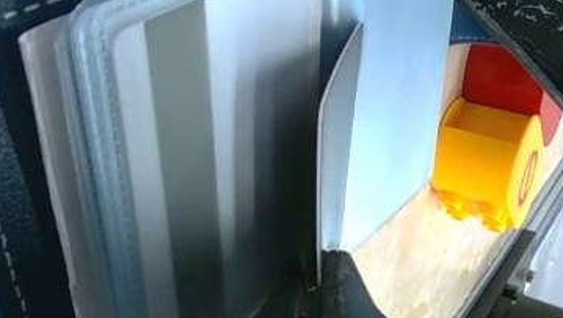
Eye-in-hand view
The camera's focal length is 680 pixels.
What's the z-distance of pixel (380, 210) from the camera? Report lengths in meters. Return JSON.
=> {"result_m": 0.201}
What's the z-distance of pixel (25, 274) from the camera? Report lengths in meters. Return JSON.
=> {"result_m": 0.096}
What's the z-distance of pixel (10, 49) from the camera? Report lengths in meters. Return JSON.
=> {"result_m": 0.086}
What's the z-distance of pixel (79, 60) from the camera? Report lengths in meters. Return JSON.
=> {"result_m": 0.089}
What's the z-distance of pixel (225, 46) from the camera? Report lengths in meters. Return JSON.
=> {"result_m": 0.115}
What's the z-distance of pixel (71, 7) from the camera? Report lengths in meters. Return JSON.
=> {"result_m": 0.092}
